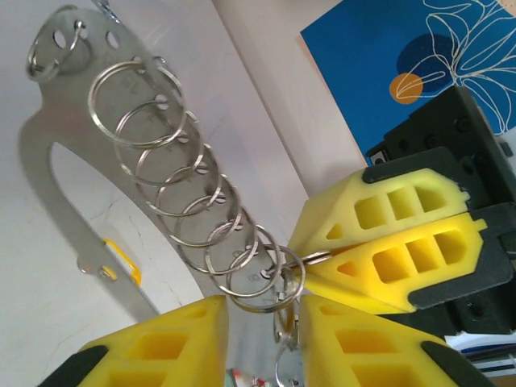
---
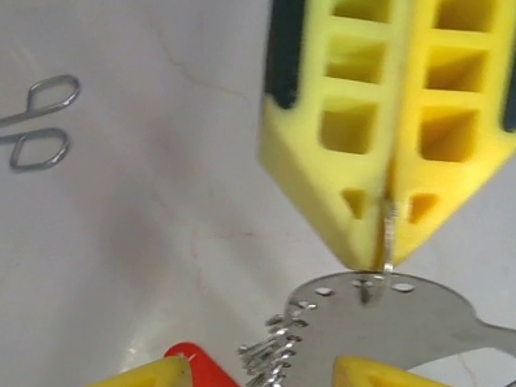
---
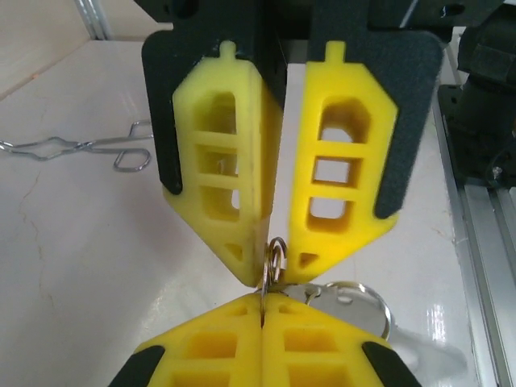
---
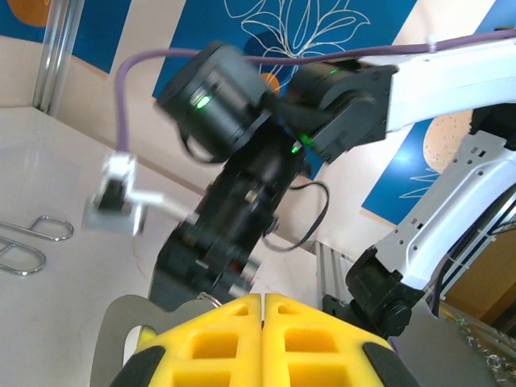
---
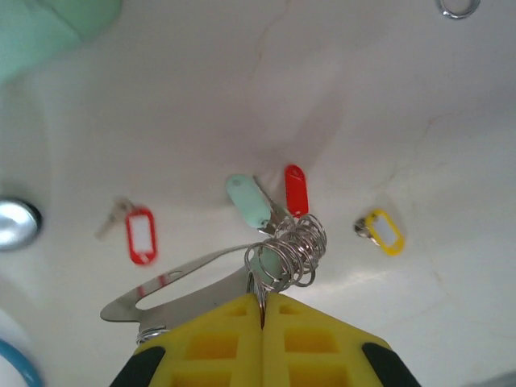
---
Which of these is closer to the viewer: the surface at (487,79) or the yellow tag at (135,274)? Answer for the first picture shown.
the yellow tag at (135,274)
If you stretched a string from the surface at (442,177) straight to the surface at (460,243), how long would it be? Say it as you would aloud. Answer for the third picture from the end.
nine centimetres
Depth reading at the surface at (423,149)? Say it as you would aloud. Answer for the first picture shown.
fifteen centimetres
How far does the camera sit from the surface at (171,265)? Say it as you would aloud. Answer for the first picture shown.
twenty-nine centimetres
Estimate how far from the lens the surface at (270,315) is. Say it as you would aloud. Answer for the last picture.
eight centimetres
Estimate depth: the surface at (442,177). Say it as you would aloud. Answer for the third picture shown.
thirty-five centimetres
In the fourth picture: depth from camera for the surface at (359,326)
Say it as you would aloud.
forty-two centimetres
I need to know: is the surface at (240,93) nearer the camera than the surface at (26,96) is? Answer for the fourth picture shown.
yes
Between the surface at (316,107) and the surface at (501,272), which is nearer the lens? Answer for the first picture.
the surface at (501,272)
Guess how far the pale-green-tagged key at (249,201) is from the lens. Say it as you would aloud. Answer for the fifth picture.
twenty-seven centimetres
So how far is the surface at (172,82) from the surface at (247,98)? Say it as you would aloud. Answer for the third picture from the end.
two centimetres
